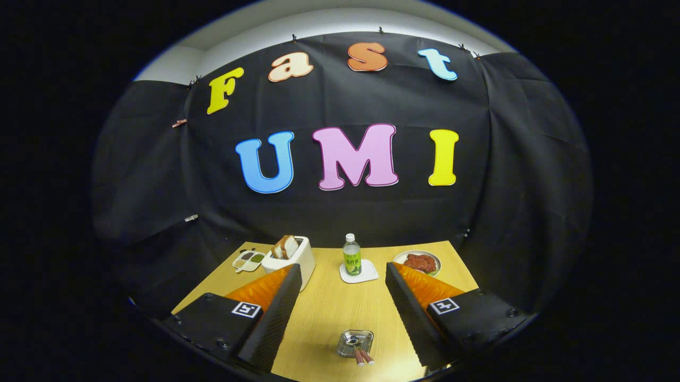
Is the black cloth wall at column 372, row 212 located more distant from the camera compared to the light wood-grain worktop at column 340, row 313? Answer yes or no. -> yes
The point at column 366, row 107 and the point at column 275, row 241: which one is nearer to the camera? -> the point at column 366, row 107
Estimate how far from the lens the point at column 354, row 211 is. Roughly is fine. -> roughly 33in
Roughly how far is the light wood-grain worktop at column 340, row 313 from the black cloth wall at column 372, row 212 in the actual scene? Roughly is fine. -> roughly 22in
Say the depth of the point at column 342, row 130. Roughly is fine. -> roughly 28in
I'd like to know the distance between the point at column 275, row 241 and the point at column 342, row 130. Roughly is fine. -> roughly 31in
